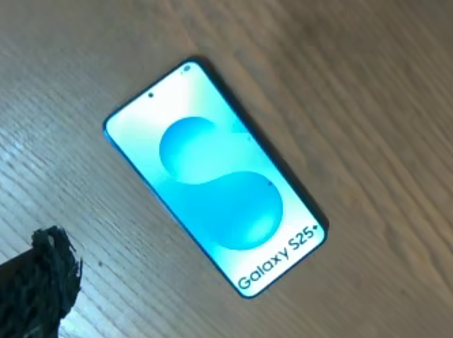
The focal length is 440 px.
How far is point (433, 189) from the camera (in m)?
0.34
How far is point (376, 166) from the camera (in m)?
0.32
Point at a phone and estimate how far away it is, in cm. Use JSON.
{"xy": [185, 135], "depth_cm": 28.5}
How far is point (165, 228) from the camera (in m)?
0.29
